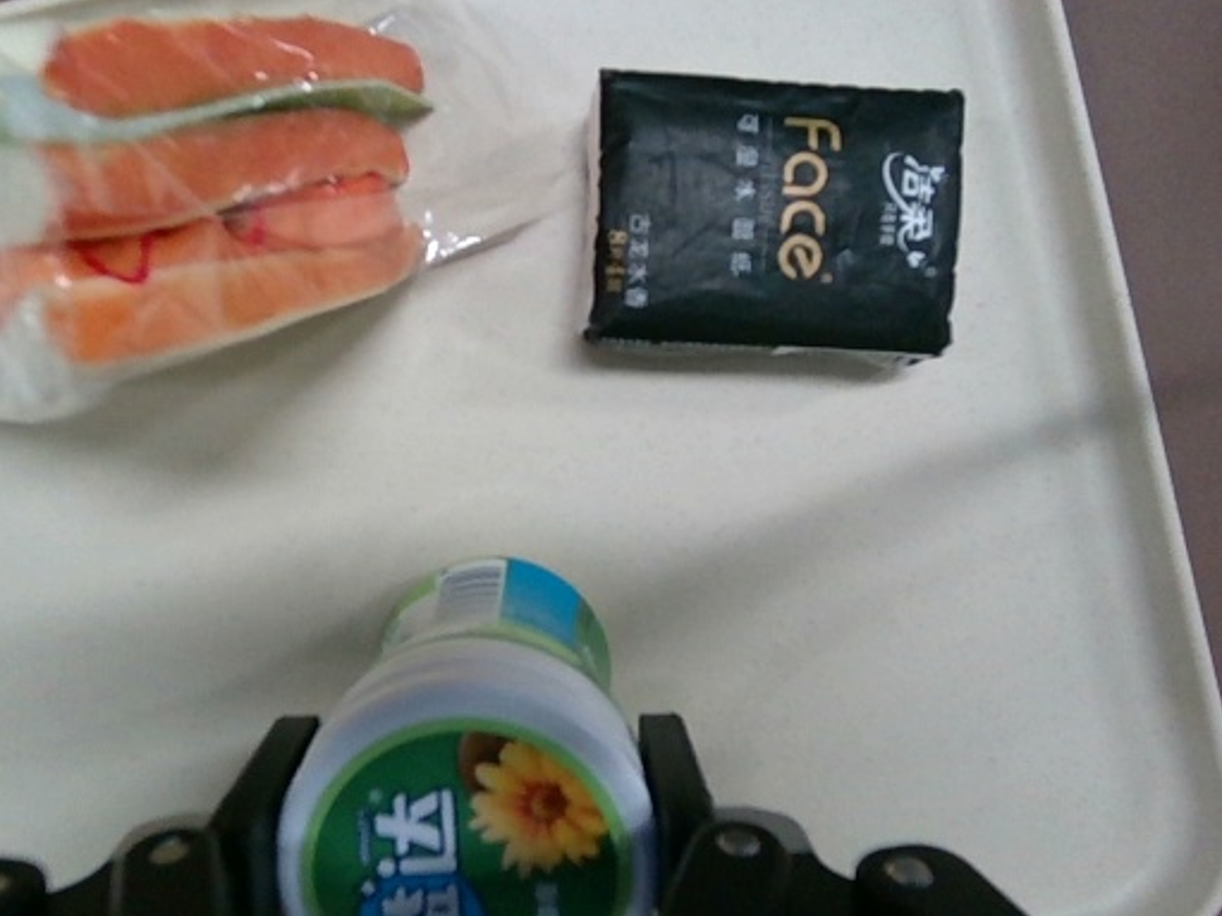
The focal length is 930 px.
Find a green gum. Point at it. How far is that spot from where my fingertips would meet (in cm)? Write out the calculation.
Where the fingertips would meet: pixel (486, 751), depth ~ 15.5 cm
Green gum: pixel (469, 826), depth ~ 12.5 cm
Ahead = object depth - fingertip depth = 12.5 - 15.5 = -3.0 cm
Right of the fingertips ~ 0.0 cm
Down from the fingertips ~ 0.0 cm
Total distance = sqrt(ahead**2 + right**2 + down**2) = sqrt((-3.0)**2 + 0.0**2 + 0.0**2) = 3.0 cm
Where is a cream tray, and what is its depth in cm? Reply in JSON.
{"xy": [917, 623], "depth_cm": 21.0}
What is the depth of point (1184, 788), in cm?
20.9
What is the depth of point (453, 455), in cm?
20.9
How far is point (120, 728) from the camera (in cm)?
21.1
